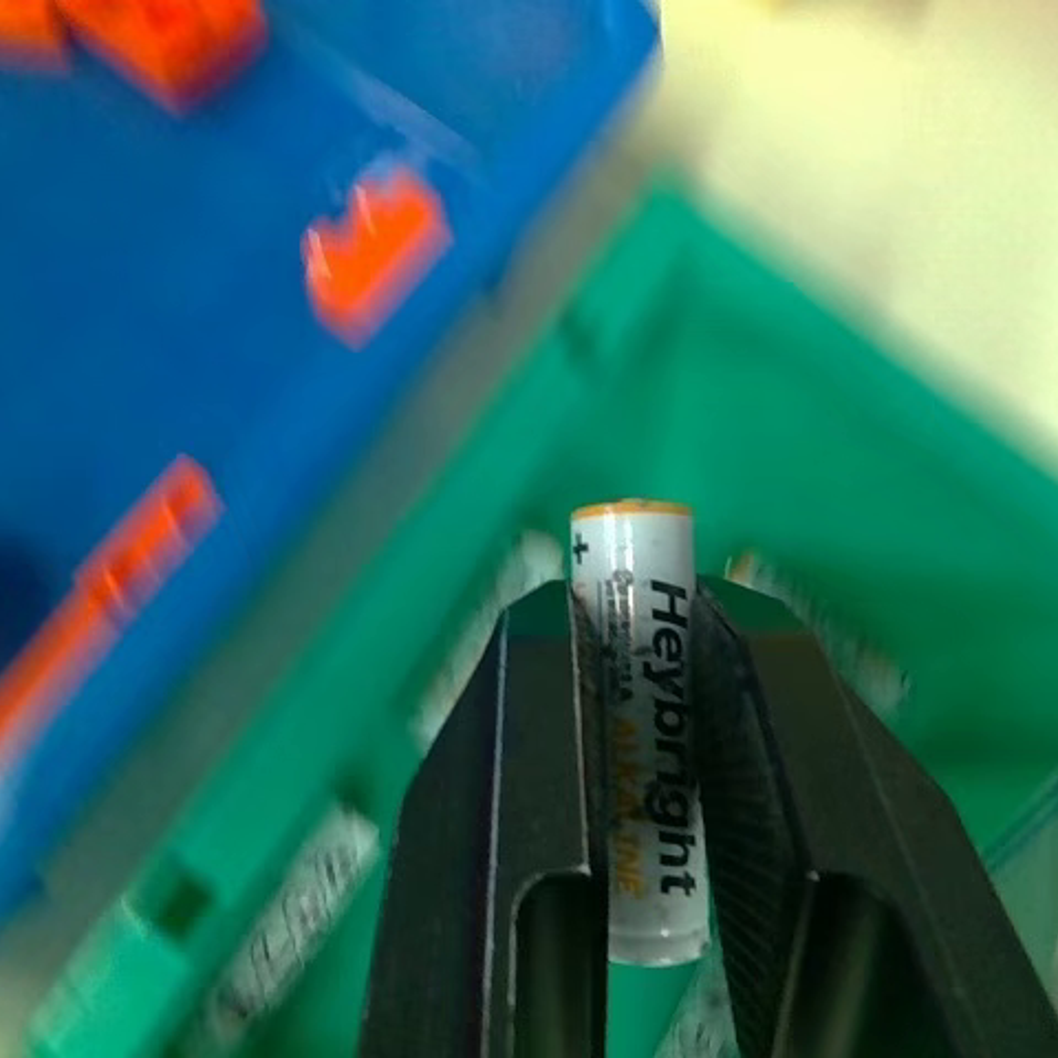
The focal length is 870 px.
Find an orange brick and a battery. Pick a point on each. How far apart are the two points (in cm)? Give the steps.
Orange brick: pixel (175, 45), depth ≈ 19.4 cm
Battery: pixel (631, 545), depth ≈ 9.1 cm
Difference in the image plane ≈ 14.1 cm
Depth difference = 19.4 − 9.1 = 10.3 cm
Straight-line distance = √(difference in the image plane² + depth difference²) = √(14.1² + 10.3²) = 17.5 cm
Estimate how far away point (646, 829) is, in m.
0.085
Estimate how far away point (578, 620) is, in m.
0.088
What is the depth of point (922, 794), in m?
0.062
